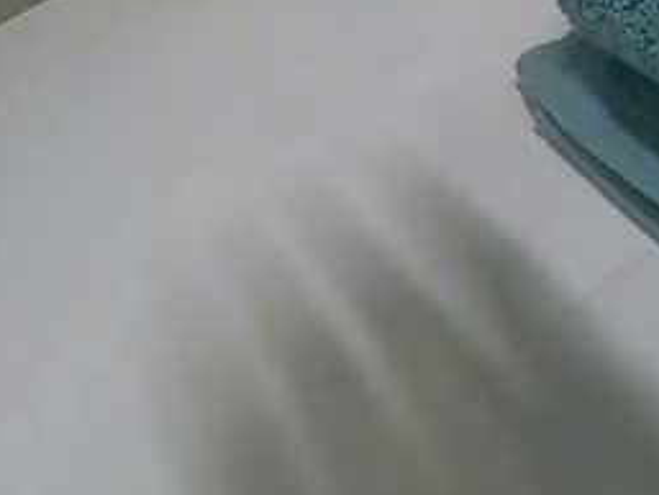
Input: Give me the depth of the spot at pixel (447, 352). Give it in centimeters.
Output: 23.3 centimeters
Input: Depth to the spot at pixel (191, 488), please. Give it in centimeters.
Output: 23.8 centimeters
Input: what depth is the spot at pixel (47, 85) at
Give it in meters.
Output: 0.526 meters
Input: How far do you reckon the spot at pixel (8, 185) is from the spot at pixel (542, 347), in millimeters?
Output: 282 millimeters
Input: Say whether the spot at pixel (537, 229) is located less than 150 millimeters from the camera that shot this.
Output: no
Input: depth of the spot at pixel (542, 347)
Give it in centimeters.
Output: 22.0 centimeters
